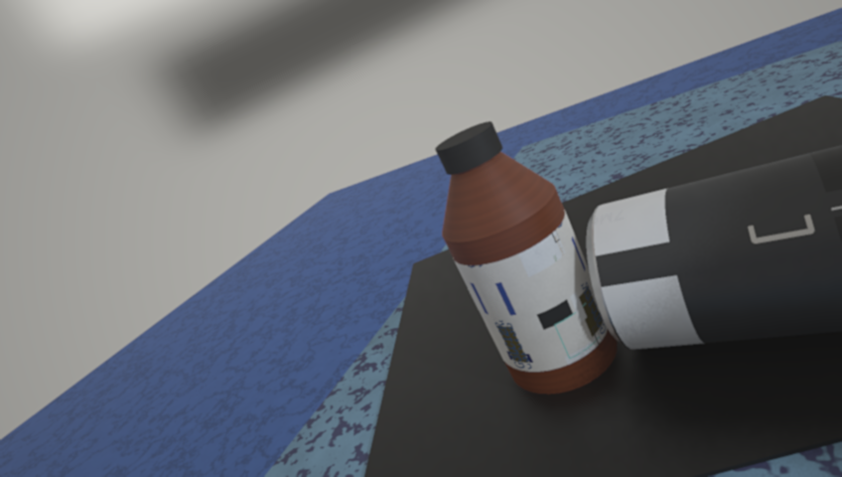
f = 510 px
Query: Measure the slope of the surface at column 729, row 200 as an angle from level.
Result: 21 deg.
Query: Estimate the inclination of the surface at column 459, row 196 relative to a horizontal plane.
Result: 56 deg.
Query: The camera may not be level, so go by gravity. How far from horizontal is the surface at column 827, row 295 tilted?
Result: 89 deg.
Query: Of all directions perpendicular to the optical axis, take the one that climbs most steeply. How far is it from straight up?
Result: 18 deg.
